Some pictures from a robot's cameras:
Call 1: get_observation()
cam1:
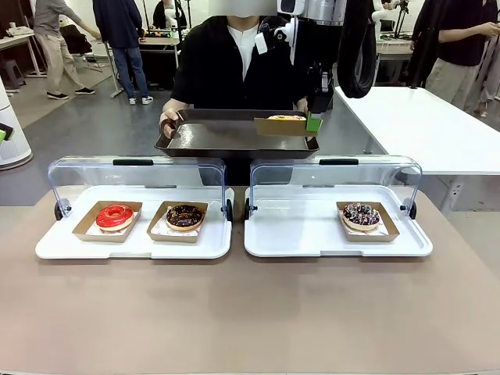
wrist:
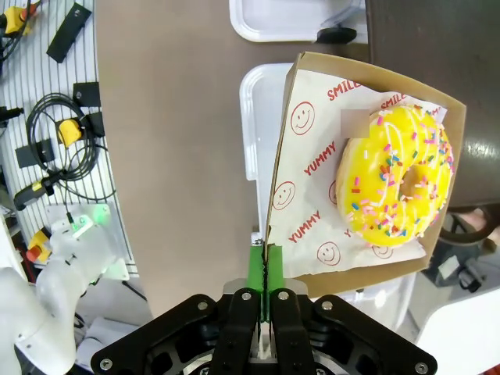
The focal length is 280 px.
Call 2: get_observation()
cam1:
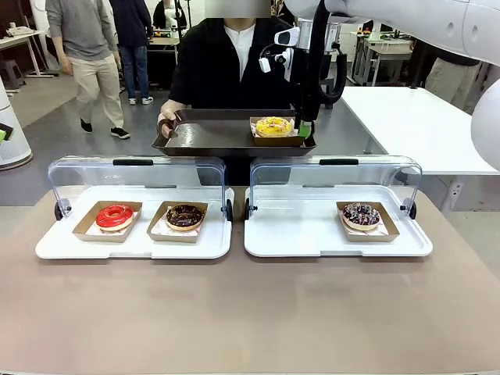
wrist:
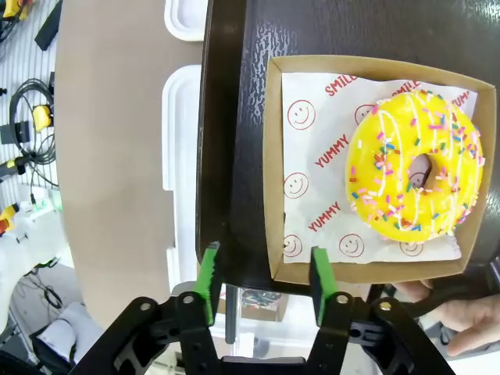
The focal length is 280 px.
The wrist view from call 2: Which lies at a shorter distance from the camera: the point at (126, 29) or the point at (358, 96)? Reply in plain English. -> The point at (358, 96) is in front.
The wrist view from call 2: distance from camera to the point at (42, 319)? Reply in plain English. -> 192.6 centimetres or so.
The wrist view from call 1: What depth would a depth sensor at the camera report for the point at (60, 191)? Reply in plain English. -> Maybe 64.6 centimetres.
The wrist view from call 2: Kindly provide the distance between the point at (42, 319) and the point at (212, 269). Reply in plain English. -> About 285.7 centimetres, straight-line.
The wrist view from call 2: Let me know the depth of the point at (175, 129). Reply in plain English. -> Its depth is about 38.4 centimetres.
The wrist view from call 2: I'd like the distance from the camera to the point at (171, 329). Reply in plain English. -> 9.4 centimetres from the camera.
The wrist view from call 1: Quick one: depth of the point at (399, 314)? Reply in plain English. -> I'd say 39.6 centimetres.
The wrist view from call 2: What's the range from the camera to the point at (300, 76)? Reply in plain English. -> Close to 15.9 centimetres.
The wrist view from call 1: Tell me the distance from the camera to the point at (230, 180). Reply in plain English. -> Roughly 48.2 centimetres.
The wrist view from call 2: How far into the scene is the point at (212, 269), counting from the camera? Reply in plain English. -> Approximately 12.4 centimetres.
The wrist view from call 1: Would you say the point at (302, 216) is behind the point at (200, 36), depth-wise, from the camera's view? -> no
